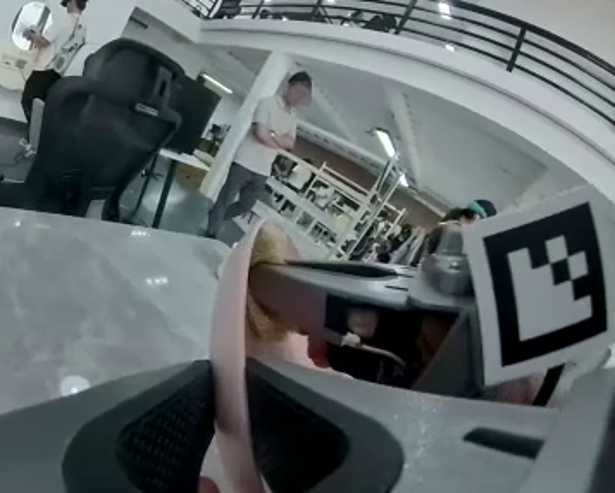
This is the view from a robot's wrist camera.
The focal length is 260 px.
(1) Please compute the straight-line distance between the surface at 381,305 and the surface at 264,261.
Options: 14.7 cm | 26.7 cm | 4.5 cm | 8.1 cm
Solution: 8.1 cm
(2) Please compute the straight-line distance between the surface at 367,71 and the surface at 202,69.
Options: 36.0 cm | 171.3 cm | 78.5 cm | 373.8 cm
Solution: 373.8 cm
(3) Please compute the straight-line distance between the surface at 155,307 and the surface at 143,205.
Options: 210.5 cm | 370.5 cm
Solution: 210.5 cm
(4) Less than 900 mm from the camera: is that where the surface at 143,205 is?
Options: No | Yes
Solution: No
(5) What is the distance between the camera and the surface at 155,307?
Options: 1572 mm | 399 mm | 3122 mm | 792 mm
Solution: 399 mm
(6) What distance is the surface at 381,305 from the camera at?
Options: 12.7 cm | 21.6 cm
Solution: 12.7 cm
